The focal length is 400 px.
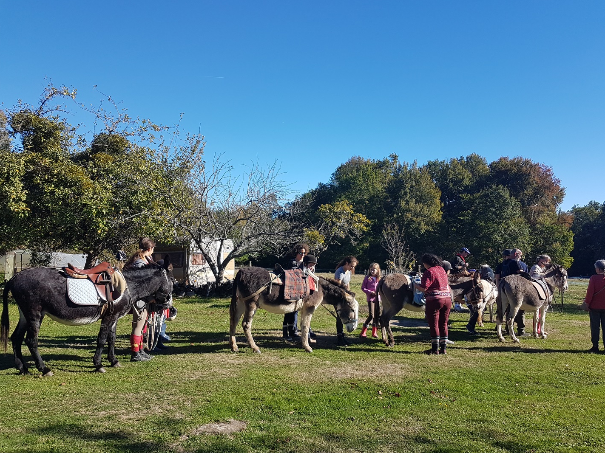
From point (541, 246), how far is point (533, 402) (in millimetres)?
26469

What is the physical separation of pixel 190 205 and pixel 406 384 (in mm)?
12804

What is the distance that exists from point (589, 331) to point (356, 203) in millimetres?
34356

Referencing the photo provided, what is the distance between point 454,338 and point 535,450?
5710mm

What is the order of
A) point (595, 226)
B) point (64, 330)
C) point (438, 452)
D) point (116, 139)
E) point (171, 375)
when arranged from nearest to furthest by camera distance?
point (438, 452)
point (171, 375)
point (64, 330)
point (116, 139)
point (595, 226)

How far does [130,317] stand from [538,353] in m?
9.74

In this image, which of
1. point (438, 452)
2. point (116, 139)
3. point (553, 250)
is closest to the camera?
point (438, 452)

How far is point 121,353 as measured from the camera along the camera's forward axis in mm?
7138

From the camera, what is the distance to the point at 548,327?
34.2 ft

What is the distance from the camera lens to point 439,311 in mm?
7250

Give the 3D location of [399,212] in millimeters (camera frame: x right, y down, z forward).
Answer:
(9182, -1283, 38389)

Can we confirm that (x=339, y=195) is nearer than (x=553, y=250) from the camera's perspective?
No

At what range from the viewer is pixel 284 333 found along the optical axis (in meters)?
8.73

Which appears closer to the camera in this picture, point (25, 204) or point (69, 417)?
point (69, 417)

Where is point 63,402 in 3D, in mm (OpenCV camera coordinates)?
(-2786, 2059, 4658)

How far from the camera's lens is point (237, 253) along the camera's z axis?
665 inches

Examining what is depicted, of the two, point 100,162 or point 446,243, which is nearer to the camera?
point 100,162

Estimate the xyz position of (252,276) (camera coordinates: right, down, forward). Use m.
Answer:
(-0.92, 0.92, 7.40)

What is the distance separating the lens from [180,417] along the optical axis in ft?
14.1

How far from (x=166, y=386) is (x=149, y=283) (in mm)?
1837

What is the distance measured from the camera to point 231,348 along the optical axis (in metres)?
7.52

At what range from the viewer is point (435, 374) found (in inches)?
239

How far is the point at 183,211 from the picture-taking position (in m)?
16.3
